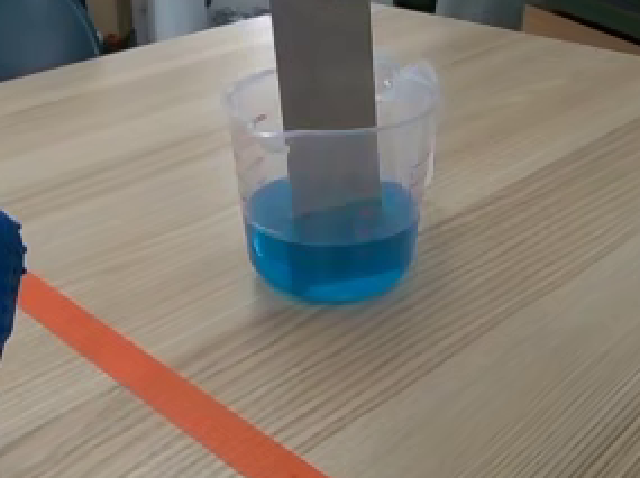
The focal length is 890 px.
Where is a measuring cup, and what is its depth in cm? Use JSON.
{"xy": [335, 247], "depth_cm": 37.1}
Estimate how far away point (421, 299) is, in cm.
39.5
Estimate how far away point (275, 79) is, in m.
0.41
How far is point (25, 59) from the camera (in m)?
0.74
